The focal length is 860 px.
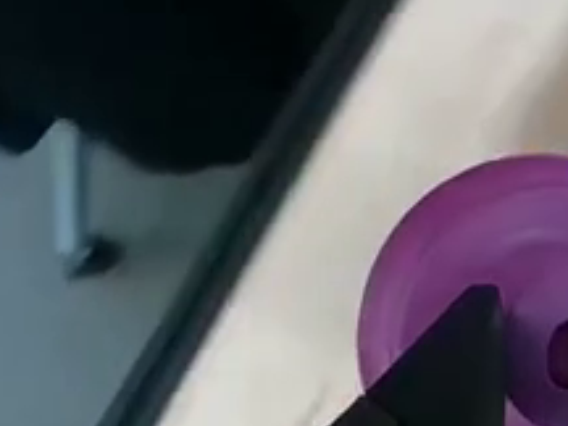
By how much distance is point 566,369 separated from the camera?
10.1 cm

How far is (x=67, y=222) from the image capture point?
1252 mm

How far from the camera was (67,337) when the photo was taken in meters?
1.303

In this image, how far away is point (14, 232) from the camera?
1.355m

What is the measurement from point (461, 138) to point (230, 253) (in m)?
0.103

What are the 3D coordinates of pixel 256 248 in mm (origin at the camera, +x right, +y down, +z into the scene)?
(-9, 14, 355)

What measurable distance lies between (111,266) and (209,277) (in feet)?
3.186

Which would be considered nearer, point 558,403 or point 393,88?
point 558,403

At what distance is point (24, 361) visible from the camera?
1.312m

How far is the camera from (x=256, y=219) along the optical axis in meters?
0.358

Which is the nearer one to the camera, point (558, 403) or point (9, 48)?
point (558, 403)

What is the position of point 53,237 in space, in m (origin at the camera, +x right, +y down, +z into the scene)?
(-0.314, 0.034, 1.336)

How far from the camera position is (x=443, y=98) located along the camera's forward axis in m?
0.347

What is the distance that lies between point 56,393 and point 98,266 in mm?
179

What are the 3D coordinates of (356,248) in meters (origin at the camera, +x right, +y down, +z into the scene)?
(0.030, 0.014, 0.344)

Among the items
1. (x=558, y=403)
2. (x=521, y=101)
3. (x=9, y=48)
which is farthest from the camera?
(x=9, y=48)

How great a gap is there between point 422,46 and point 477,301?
27.1 centimetres

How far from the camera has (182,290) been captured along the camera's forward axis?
362mm

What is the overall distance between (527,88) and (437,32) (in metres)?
0.045

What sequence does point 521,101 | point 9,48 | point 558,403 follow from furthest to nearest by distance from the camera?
point 9,48 > point 521,101 > point 558,403

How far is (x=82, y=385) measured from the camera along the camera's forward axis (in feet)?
4.210
